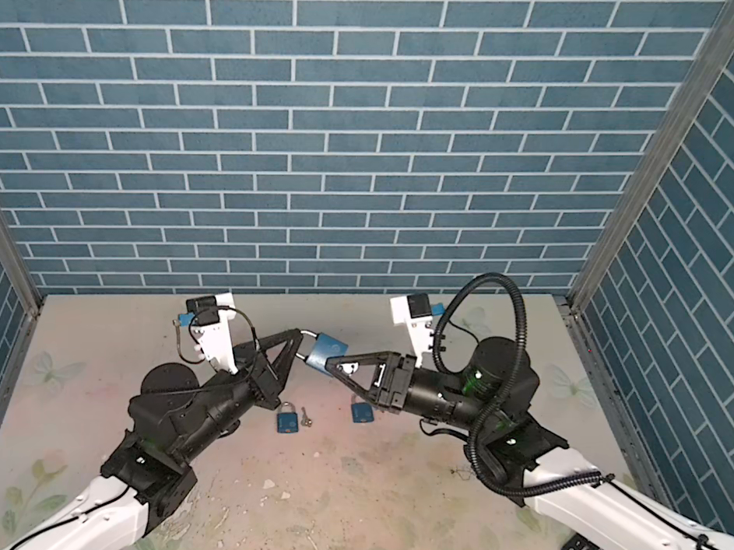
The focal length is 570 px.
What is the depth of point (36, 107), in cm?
94.4
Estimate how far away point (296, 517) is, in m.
0.928
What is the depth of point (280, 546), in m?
0.896
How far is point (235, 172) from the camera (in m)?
1.030
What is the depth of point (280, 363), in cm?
70.8
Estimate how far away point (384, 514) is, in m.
0.931
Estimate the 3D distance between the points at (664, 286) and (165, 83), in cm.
91.1
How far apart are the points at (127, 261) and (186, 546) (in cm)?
60.1
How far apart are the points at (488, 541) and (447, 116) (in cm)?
69.3
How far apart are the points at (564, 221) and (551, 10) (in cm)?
41.0
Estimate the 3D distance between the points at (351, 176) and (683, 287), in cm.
59.0
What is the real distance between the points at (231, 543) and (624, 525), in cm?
56.9
